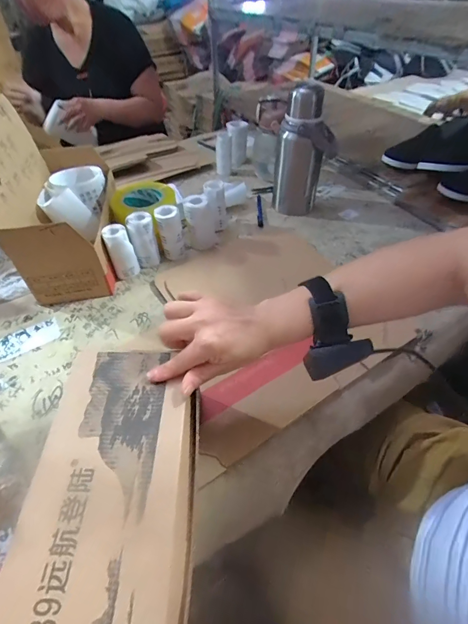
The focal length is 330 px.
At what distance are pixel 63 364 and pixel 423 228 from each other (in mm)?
800

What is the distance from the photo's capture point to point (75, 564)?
24.8 centimetres

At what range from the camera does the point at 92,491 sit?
279 mm

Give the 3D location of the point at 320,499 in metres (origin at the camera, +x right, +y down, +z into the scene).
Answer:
(0.134, 0.292, 0.519)

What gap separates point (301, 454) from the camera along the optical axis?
434 mm

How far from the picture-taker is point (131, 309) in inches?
22.75

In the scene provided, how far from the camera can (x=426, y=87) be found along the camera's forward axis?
6.854ft

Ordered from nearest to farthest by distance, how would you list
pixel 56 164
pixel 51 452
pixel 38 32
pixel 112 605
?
pixel 112 605 → pixel 51 452 → pixel 56 164 → pixel 38 32

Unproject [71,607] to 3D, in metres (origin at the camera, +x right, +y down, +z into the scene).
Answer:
(-0.114, 0.207, 0.233)

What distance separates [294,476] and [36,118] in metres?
1.610

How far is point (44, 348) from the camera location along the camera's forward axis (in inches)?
20.73

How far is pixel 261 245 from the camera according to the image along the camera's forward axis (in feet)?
2.278

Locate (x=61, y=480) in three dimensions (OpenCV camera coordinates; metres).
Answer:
(-0.148, 0.144, 0.284)

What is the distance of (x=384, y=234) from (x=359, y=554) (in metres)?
0.609

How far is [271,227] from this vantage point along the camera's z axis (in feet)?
2.452

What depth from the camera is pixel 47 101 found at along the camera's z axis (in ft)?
4.401

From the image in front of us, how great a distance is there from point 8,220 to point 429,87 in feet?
8.522

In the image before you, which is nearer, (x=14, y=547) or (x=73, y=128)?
(x=14, y=547)

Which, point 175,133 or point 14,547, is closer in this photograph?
point 14,547

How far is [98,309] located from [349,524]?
1.707 feet

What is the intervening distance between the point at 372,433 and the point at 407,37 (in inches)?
33.29

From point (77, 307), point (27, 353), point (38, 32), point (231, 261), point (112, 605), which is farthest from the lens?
point (38, 32)
